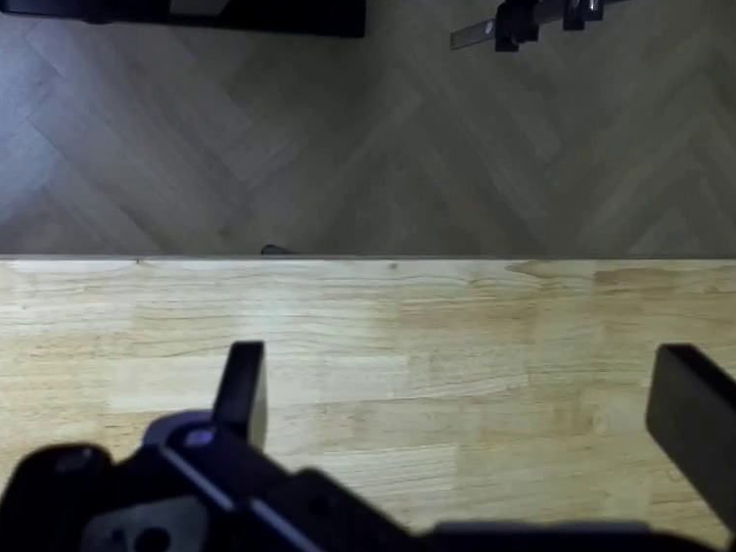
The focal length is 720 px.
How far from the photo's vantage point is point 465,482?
0.748 meters

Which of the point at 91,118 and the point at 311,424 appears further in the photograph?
the point at 91,118

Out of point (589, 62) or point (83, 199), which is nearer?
point (83, 199)

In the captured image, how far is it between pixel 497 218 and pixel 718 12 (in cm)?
66.9

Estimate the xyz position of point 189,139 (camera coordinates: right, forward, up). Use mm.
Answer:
(-329, 1305, 251)

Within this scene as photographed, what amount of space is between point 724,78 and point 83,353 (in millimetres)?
1557

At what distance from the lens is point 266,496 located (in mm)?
93

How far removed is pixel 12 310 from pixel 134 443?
0.159 meters

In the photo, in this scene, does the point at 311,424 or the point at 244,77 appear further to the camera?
the point at 244,77

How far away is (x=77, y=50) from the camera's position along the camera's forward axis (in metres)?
1.217

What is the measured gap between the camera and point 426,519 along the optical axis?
743 mm

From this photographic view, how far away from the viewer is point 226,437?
11.5 centimetres

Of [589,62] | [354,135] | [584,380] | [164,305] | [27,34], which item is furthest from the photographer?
[589,62]

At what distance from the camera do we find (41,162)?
123.4 cm

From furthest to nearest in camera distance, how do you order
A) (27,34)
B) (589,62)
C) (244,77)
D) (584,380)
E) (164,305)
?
(589,62) → (244,77) → (27,34) → (584,380) → (164,305)

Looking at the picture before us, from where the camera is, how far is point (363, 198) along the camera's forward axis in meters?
1.433

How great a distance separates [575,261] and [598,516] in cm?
29.6

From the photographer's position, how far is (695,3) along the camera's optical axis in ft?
5.216

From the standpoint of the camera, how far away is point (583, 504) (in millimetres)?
800

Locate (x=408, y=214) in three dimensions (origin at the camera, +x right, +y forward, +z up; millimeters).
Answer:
(81, 1471, 124)

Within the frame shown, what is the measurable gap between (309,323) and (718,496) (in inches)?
21.22

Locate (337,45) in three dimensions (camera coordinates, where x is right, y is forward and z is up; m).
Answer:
(-0.060, 1.358, 0.435)

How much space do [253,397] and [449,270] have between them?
0.573 meters
